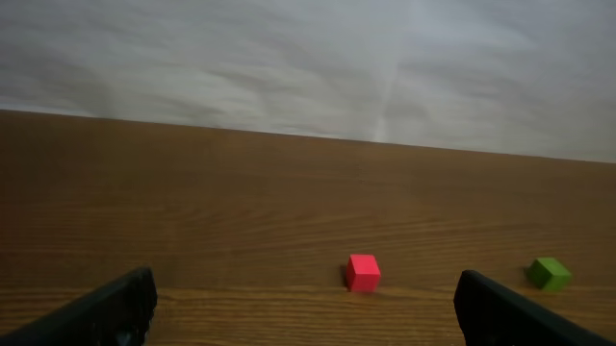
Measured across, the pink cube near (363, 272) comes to 3.5 centimeters.
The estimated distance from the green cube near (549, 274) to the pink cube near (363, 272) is 22.8 centimeters.
